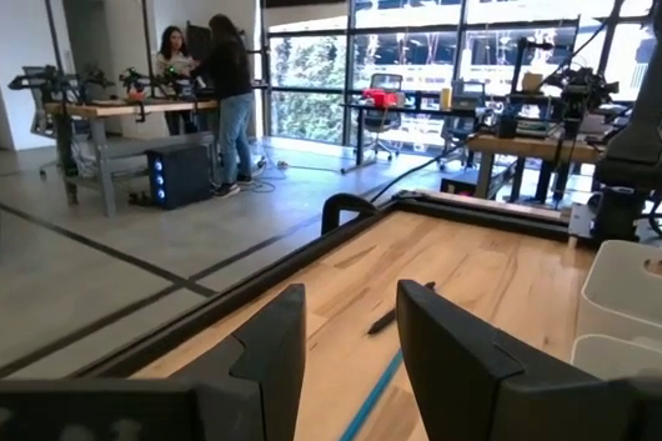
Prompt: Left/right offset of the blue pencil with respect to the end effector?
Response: right: 1.0 inches

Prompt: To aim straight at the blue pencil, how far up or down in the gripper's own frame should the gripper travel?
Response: down: 7.4 inches

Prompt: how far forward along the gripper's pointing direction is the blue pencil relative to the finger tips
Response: approx. 5.8 inches

